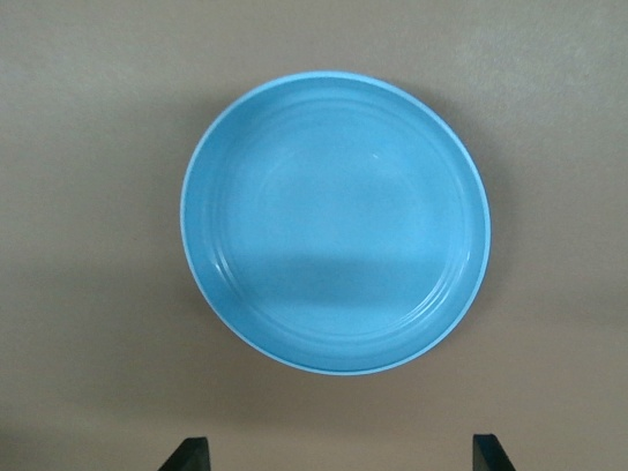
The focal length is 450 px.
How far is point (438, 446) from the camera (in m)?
0.36
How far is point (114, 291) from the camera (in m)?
0.34
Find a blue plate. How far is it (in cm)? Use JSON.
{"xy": [337, 236], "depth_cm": 30.1}
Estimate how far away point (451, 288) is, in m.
0.30
